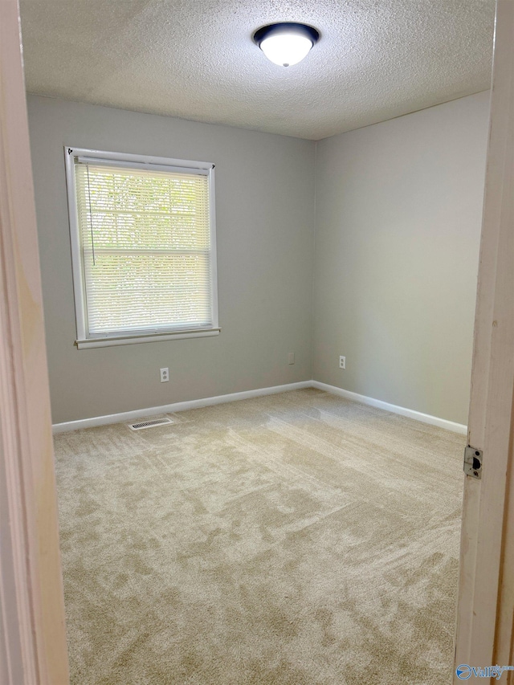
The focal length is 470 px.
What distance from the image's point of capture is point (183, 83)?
10.2 ft

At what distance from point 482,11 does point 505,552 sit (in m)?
2.41

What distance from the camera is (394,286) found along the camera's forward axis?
161 inches

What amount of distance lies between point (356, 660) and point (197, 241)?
3.37m

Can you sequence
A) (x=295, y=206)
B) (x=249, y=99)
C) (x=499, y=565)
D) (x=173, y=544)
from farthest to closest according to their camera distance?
(x=295, y=206) > (x=249, y=99) > (x=173, y=544) > (x=499, y=565)

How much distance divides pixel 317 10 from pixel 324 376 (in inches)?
133

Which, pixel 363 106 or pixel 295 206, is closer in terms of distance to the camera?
pixel 363 106

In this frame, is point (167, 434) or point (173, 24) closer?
point (173, 24)

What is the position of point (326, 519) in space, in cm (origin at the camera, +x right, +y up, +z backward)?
(37, -93, -246)

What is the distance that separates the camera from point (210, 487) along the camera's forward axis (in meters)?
2.82

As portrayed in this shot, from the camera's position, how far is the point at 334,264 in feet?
15.3

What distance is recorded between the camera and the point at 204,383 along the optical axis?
441cm

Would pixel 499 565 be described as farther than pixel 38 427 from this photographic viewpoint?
Yes

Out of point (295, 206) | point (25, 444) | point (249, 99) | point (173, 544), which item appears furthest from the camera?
point (295, 206)

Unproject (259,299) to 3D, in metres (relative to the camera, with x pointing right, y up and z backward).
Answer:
(0.02, 0.43, -4.61)

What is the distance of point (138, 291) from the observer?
3938 millimetres

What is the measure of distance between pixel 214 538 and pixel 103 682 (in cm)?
85

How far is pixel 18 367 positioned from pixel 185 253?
12.0ft

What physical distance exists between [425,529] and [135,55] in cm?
302

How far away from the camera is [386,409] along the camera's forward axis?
13.9 ft

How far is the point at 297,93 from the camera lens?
3320 millimetres

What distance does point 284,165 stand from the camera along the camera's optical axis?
457cm

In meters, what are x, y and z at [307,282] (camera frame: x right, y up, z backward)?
(0.52, 0.63, -4.90)
